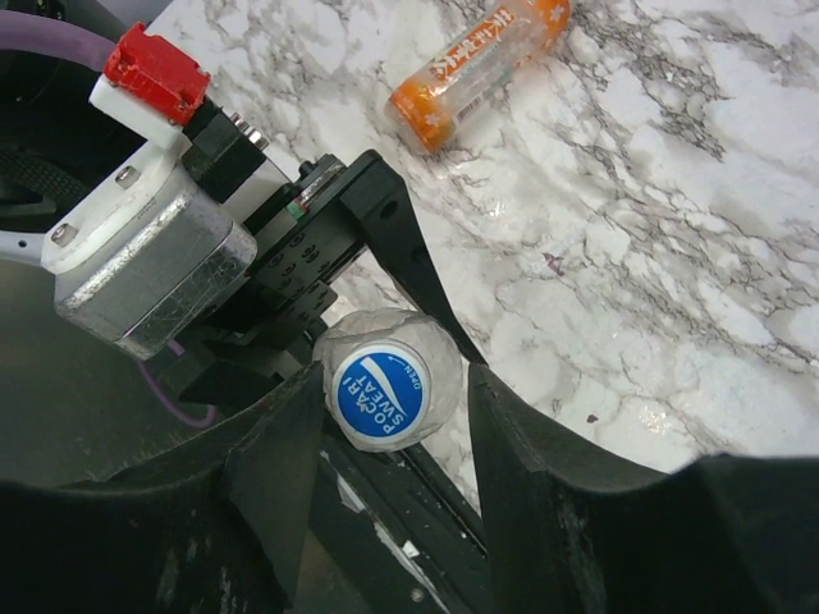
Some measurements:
the depth move for the bottle at [428, 108] to reach the cap at [379, 393], relative to the camera, is closer
In this shot, the vertical image direction of the bottle at [428, 108] with respect to the cap at [379, 393] is up.
